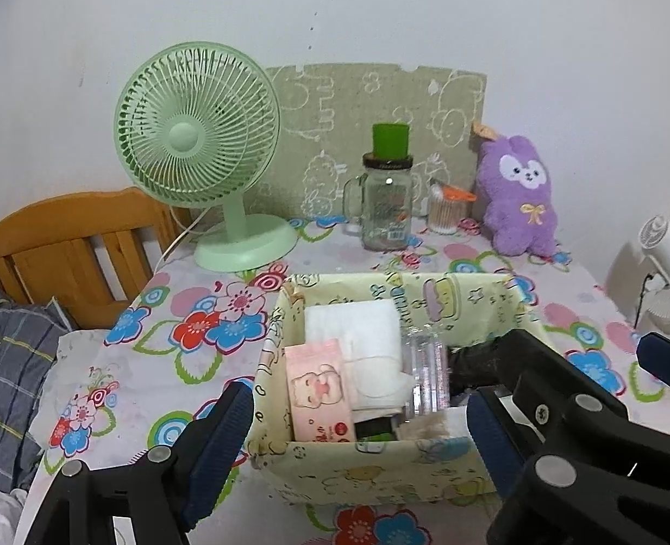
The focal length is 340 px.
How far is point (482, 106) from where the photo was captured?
1.653 ft

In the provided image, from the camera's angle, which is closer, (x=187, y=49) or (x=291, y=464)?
(x=291, y=464)

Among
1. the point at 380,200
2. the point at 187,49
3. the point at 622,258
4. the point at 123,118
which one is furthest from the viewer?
the point at 622,258

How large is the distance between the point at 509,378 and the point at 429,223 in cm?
50.3

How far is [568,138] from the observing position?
20.03 inches

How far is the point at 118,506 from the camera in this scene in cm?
5.3

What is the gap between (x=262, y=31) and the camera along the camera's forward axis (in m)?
0.451

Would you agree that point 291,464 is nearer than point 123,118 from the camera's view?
Yes

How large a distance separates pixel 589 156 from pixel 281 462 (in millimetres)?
754

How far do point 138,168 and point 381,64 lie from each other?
0.407 meters

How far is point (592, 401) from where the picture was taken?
55 mm

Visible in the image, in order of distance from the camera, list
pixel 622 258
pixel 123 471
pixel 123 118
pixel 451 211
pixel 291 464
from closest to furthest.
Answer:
pixel 123 471 < pixel 291 464 < pixel 123 118 < pixel 451 211 < pixel 622 258

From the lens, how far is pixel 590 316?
349 millimetres

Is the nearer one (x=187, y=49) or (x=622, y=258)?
(x=187, y=49)

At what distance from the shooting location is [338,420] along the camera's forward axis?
0.651 ft

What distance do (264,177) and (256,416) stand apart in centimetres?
50.9

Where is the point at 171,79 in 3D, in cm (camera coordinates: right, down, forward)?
(-18.6, -21.9, 29.7)

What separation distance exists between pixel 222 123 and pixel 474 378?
0.354 meters

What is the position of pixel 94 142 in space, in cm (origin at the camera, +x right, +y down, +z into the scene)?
(-51.3, -28.4, 53.5)

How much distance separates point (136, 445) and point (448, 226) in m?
0.542

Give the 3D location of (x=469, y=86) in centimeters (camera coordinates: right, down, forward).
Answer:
(22.6, -33.2, 48.7)

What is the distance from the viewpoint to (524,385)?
7.6 cm

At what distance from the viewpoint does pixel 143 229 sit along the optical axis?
64.0cm
